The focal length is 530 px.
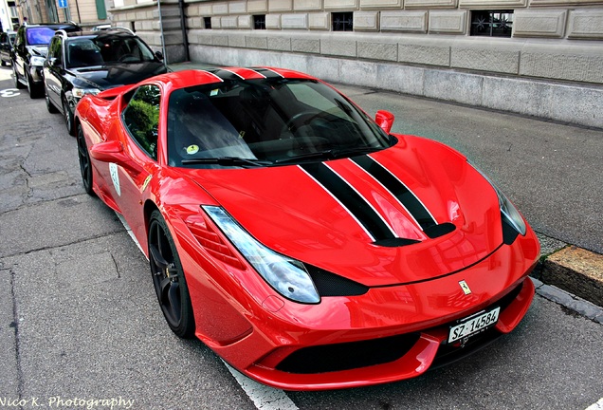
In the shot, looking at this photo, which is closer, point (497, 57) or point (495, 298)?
point (495, 298)

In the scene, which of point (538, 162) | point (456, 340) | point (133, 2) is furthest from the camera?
point (133, 2)

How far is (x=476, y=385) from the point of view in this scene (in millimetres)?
2621

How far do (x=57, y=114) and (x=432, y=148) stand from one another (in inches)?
378

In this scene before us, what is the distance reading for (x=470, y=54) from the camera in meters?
8.64

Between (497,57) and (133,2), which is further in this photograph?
(133,2)

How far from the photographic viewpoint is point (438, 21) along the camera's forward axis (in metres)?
9.13

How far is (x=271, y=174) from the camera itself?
304 centimetres

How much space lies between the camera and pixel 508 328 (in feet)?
8.64

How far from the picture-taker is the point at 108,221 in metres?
5.02

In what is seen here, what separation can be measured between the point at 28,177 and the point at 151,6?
49.6 feet

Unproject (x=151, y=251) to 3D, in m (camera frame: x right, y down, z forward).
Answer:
(-0.94, 0.29, 3.32)

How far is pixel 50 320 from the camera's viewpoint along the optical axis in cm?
336

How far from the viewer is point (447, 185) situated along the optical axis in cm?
310

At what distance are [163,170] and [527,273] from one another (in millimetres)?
2114

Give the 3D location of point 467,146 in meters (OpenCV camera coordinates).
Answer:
(2.02, -0.71, 6.45)

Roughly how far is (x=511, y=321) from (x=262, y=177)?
1.51m

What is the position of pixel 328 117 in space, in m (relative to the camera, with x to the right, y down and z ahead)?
(0.19, -0.62, 3.73)

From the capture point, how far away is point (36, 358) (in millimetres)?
2980

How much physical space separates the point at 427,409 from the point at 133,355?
5.28ft

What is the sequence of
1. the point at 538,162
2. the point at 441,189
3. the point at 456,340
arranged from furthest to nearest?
the point at 538,162 > the point at 441,189 > the point at 456,340

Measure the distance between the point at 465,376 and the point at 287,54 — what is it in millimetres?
11880

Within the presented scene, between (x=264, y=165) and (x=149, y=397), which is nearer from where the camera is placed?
(x=149, y=397)
